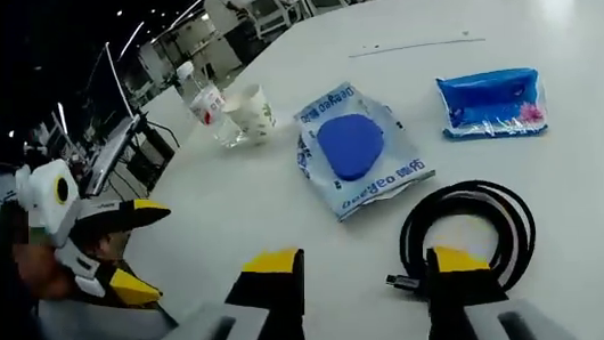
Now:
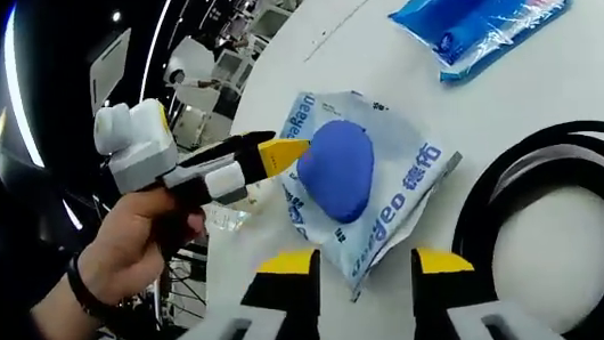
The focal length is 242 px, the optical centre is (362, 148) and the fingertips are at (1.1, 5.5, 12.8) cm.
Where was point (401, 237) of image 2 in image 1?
[385, 197]
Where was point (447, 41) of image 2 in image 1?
[459, 112]
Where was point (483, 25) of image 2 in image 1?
[484, 117]
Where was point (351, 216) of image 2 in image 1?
[349, 177]
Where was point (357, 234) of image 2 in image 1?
[350, 189]
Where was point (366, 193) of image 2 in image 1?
[367, 168]
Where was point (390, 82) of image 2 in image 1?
[411, 113]
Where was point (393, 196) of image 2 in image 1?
[388, 176]
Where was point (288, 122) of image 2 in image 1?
[326, 97]
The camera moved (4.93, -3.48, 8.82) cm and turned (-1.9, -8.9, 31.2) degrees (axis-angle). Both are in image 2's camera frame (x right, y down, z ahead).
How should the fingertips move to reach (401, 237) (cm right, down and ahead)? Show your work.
Match in image 1: (385, 197)
Lens distortion: small
Without the rotation = (385, 197) rotated by (1.9, 8.9, -31.2) degrees = (443, 161)
Parallax in y = 161 - 237 = -76 px
Pixels from centre = 161 - 148 = 13 px
Depth = (focal length × move down - pixels from centre × move ahead) / parallax = (242 × (-3.48) - 13 × 8.82) / (-76) = (-842.16 - 114.66) / (-76) = -956.82 / (-76) = 12.6 cm
Right of the camera ≈ 2.1 cm
Down from the camera ≈ 4.9 cm
Offset = (right, down, depth) - fingertips = (2.1, 4.9, 12.6) - (1.1, 5.5, 12.8) = (1.0, -0.6, -0.2) cm
Would the fingertips close on that exact spot? yes
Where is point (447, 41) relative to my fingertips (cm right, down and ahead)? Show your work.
Match in image 1: (459, 112)
Lens distortion: too large to triangulate
Estimated depth ≈ 15.9 cm
Right of the camera ≈ 6.2 cm
Down from the camera ≈ -7.9 cm
Offset = (right, down, depth) - fingertips = (6.2, -7.9, 15.9) - (1.1, 5.5, 12.8) = (5.1, -13.4, 3.1) cm
Would the fingertips close on that exact spot? no
